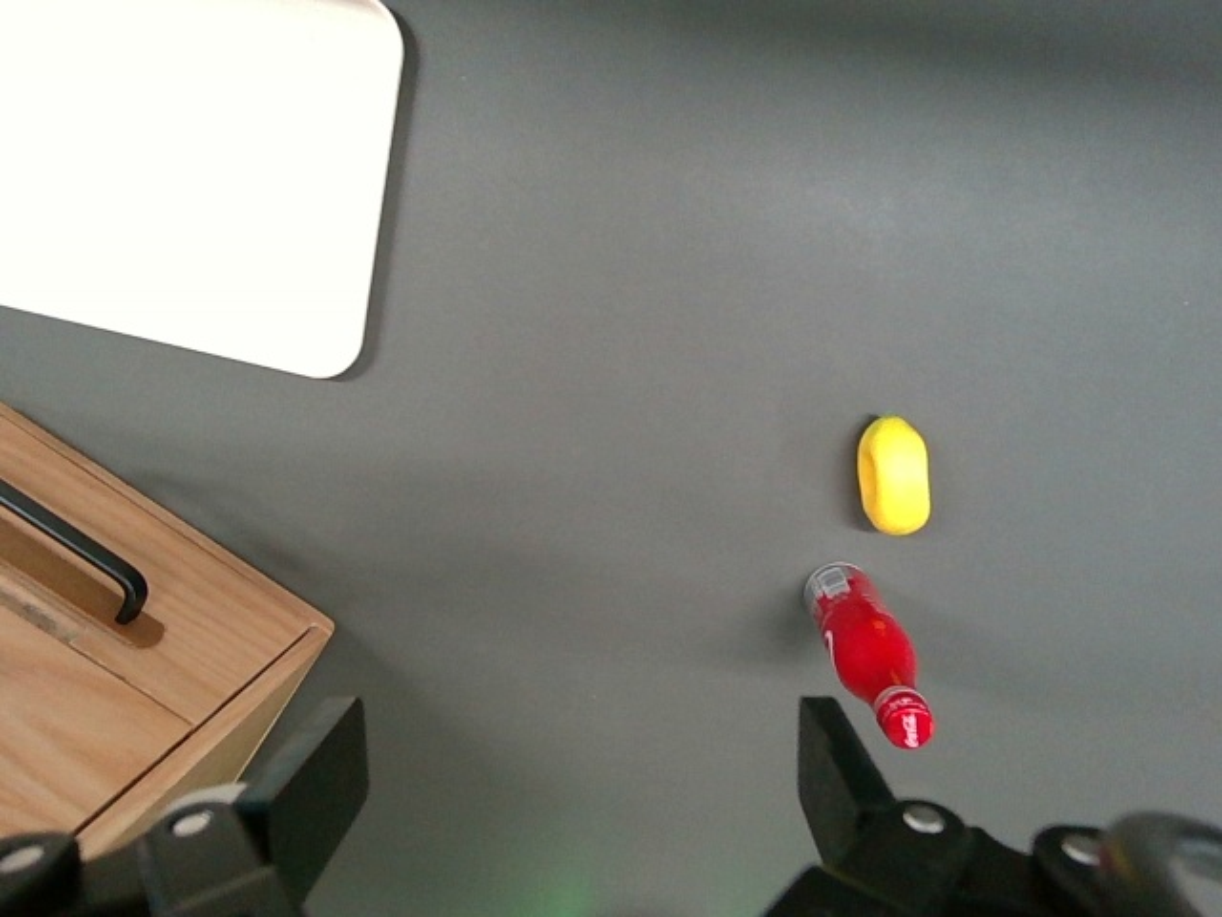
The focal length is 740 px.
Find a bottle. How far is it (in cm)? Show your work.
Location: (867, 644)
Endpoints: (837, 673), (907, 638)
Span in the image = sqrt((907 - 837)^2 + (673 - 638)^2) = 78 px
Actual span: about 5.0 cm
Distance from the camera = focal length * actual span / span in the image = 740 * 5.0 / 78 = 47.4 cm
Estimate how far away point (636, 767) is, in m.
0.62
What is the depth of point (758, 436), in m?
0.55
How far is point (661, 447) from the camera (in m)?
0.56
